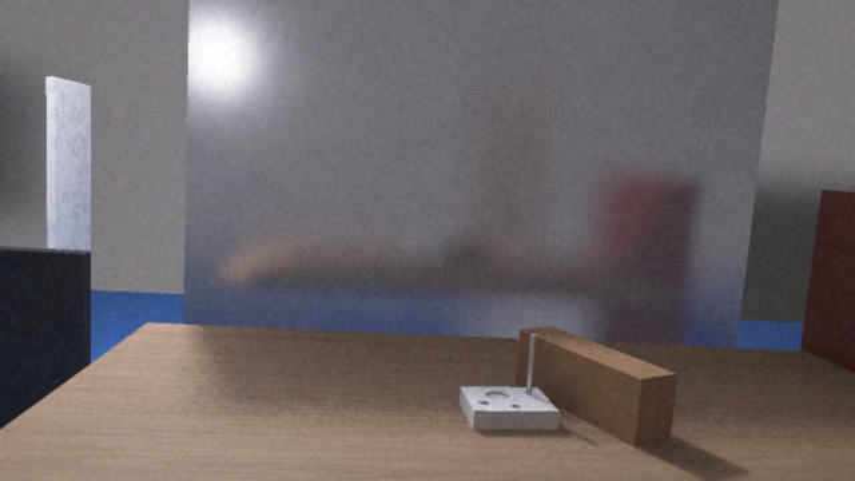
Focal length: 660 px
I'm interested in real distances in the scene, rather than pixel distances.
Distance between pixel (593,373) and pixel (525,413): 8.0cm
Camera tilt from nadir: 83 deg
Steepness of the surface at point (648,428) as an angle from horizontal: 90 deg
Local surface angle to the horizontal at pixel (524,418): 89 deg
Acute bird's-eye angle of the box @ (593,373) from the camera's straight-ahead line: 30 deg
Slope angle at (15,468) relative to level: 0 deg
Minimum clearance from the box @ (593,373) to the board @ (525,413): 1.6cm
